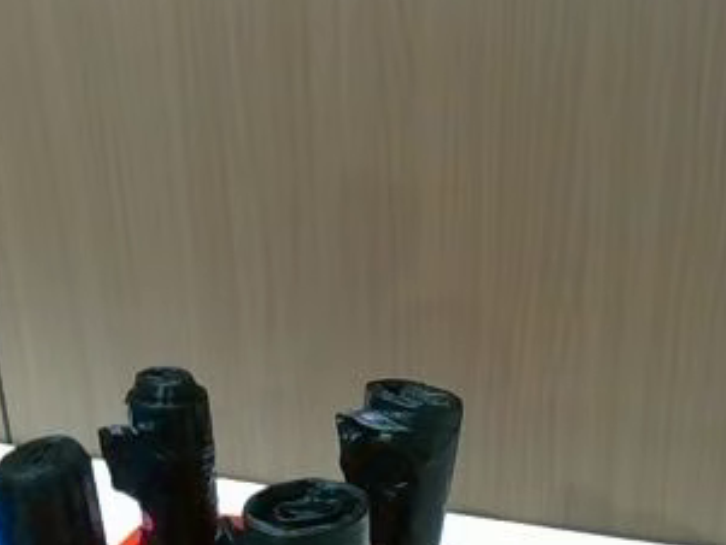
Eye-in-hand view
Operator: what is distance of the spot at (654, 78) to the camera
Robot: 52.7 centimeters, roughly.
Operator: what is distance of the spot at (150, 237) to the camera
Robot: 65.8 centimeters, roughly.
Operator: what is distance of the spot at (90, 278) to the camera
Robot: 68.2 centimeters, roughly.
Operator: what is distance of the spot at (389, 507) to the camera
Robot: 42.1 centimeters, roughly.
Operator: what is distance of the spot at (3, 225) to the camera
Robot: 69.2 centimeters, roughly.
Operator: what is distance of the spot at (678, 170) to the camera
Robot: 53.6 centimeters, roughly.
